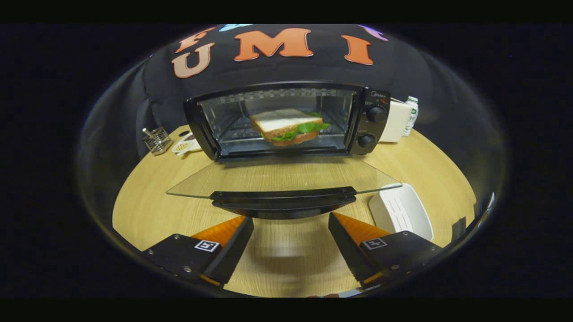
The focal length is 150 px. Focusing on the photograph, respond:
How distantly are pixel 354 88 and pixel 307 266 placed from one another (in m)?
0.32

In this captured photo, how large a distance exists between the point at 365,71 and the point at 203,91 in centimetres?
87.7

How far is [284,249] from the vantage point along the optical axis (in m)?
0.18

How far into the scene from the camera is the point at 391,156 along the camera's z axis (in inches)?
12.42

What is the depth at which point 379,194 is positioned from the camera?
7.33 inches

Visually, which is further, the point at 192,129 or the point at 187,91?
the point at 187,91

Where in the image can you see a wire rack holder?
(156, 140)

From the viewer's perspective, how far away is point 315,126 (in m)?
0.22

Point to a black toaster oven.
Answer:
[286,118]

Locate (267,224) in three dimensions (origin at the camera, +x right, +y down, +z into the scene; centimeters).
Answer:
(-3.7, 10.6, 21.8)

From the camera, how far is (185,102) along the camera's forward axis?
0.601ft

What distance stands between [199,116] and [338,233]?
29.3 centimetres

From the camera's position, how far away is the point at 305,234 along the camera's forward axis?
19.9cm

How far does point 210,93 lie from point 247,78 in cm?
53.4

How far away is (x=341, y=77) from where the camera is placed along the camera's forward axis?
56.2cm

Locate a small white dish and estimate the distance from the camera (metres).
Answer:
(186, 145), 0.415 metres

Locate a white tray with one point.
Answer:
(403, 210)

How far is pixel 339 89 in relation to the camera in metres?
0.19

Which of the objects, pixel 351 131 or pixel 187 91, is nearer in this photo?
pixel 351 131

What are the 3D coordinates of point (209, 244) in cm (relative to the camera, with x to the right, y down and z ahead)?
(-5.4, 5.9, 7.3)

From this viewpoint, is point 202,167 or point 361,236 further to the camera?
point 202,167

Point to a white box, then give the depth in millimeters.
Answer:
(396, 120), 294 millimeters

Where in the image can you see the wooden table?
(147,205)
